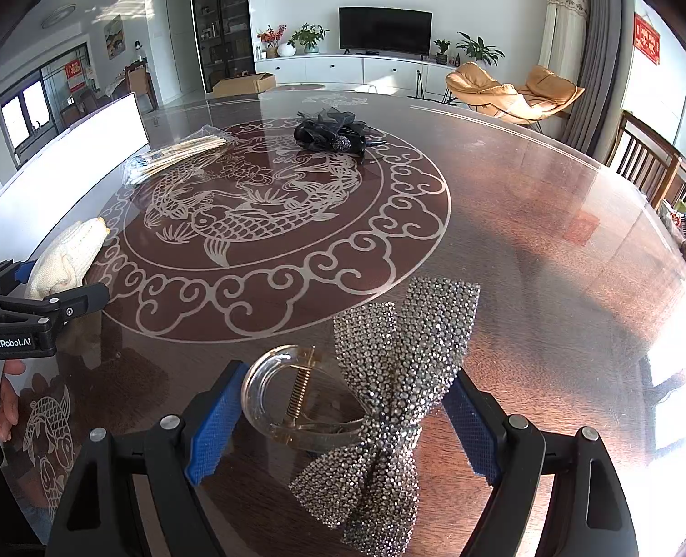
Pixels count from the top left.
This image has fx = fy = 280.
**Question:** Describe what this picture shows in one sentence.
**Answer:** A gripper with blue pads is around a sparkly bow hair clip on a glossy brown table with a fish design, in a living room with a television and plants in the background.

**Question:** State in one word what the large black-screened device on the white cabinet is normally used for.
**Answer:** Watching

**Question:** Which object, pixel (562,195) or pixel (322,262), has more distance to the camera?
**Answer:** pixel (562,195)

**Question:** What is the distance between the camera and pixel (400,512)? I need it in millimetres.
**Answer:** about 53 mm

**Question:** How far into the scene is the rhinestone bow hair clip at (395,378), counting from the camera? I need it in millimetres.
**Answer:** about 71 mm

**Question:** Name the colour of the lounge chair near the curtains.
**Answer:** Tan orange

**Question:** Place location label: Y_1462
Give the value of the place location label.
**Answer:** Y_1462

